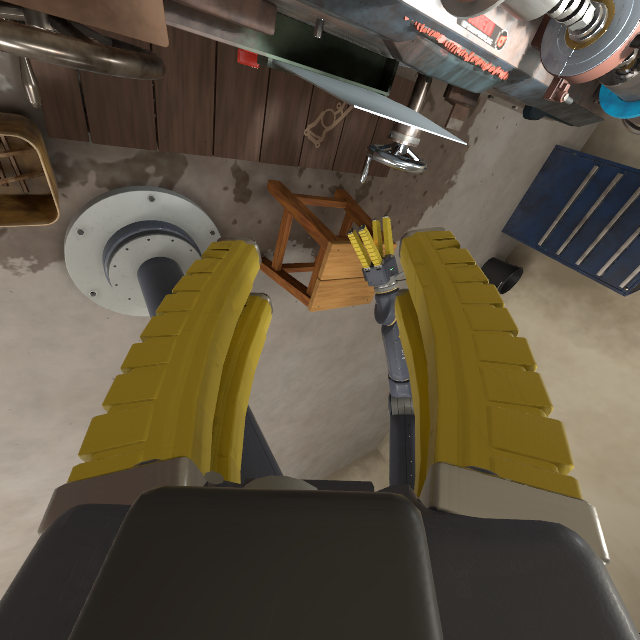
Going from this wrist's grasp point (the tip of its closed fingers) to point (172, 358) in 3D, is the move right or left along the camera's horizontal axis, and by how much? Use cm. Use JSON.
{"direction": "left", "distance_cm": 4.5}

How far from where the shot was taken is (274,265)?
1.397 meters

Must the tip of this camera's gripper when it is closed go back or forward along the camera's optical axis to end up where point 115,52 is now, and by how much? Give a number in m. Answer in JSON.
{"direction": "forward", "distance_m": 0.126}

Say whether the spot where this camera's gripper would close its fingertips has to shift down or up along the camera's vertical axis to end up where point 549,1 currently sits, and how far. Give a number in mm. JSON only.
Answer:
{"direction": "up", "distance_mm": 315}

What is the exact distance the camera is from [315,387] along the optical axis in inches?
105.04

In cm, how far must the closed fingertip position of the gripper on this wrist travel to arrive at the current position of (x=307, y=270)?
143.1

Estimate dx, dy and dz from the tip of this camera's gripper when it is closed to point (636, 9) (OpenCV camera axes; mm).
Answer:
(379, -358, 230)

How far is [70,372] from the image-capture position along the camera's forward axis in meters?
1.357

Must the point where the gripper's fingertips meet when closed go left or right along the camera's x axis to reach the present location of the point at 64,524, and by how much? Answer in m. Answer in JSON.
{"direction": "left", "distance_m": 0.047}

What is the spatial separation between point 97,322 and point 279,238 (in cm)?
82.7

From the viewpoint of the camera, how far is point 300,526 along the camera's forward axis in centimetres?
3.0

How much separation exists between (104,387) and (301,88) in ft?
5.084

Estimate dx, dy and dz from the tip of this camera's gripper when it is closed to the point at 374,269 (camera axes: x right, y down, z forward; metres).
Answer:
(0.130, -0.107, 0.621)

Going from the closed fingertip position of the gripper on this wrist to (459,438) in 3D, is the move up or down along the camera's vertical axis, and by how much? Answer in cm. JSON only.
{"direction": "down", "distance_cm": 4.2}

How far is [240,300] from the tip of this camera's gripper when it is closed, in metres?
0.046

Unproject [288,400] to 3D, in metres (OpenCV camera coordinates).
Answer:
(-0.260, 0.664, 2.560)

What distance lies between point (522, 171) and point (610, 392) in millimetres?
1979

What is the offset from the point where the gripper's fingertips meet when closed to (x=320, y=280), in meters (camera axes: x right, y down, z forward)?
(-0.003, -0.129, 1.007)

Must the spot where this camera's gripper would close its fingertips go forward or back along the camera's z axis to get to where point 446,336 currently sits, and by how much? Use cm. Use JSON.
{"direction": "back", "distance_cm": 6.2}

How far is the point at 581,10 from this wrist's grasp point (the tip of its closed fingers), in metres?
0.518
